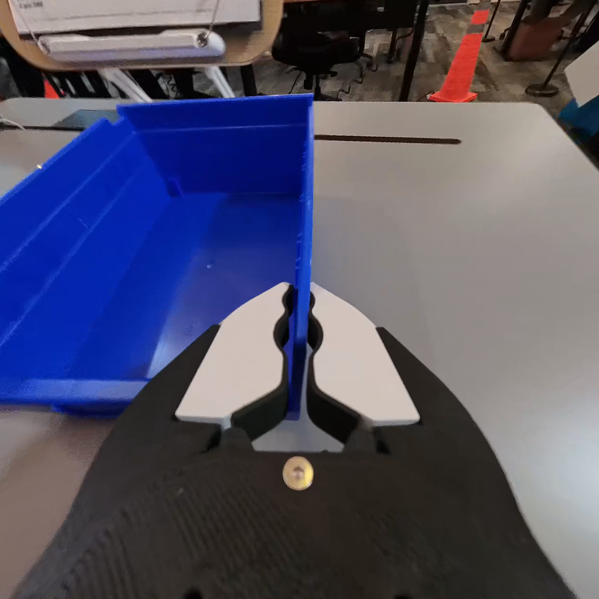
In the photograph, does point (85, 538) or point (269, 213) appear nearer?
point (85, 538)

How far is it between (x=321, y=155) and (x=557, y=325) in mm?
355

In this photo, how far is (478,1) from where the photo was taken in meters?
4.620

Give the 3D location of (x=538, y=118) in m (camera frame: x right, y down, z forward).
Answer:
(0.400, -0.303, 0.421)

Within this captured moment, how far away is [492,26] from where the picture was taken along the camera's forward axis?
355.4cm

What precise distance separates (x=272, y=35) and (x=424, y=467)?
37.9 cm

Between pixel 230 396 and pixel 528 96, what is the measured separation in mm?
3495

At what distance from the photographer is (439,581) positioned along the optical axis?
0.126 ft

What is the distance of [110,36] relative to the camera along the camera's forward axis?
0.278m

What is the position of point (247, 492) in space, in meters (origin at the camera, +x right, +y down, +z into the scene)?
(-0.010, 0.036, 0.047)

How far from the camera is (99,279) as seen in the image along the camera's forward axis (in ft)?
0.766

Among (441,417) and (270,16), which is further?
(270,16)

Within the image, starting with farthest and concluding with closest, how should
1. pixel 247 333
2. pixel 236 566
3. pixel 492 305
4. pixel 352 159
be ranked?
pixel 352 159, pixel 492 305, pixel 247 333, pixel 236 566

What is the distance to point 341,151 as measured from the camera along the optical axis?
0.395 m

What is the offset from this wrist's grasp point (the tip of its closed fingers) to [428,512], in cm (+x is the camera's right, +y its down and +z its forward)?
(2.4, 4.5, -10.0)

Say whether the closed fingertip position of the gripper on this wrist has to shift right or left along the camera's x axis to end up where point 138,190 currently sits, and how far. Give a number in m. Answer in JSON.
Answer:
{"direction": "left", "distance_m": 0.182}

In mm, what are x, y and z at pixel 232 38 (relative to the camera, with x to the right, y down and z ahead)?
(-70, -276, 266)

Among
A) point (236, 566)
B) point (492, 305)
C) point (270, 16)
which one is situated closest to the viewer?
point (236, 566)

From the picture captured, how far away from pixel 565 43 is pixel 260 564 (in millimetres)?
5166

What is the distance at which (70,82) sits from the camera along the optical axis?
1.896m

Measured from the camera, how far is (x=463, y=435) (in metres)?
0.062

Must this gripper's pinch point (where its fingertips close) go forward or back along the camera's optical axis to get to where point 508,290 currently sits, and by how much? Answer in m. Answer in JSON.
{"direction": "forward", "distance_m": 0.080}

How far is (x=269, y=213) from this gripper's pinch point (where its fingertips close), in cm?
19.4

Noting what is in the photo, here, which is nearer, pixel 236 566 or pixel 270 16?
pixel 236 566

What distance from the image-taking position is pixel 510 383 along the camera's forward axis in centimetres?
18.0

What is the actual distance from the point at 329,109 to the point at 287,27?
1.342 m

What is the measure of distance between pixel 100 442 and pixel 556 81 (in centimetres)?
400.3
